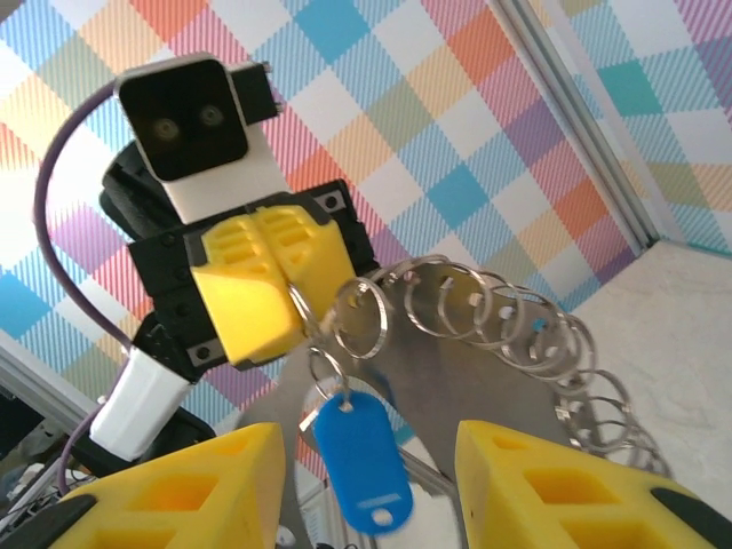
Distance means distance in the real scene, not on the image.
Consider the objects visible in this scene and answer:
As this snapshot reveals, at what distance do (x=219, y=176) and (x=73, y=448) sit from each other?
0.389 metres

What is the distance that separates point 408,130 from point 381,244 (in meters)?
0.199

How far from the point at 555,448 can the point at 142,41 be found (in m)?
0.787

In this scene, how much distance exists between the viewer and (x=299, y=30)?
0.691 metres

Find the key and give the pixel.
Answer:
(361, 462)

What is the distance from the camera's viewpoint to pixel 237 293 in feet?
0.439

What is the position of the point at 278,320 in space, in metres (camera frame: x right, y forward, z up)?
(-0.024, 0.129, -0.013)

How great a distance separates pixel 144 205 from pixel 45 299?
63.7 centimetres

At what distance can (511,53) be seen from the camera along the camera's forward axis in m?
0.747

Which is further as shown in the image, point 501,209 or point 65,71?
point 501,209

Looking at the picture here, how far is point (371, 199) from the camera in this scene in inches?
30.62

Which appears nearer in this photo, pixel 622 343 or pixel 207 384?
pixel 622 343

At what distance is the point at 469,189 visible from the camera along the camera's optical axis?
800 millimetres

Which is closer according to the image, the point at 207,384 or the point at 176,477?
the point at 176,477

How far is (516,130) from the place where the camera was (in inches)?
30.88

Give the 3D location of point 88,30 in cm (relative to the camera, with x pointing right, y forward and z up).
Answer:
(-39.7, 65.0, 35.9)

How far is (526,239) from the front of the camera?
0.844 m

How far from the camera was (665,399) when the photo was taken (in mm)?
584
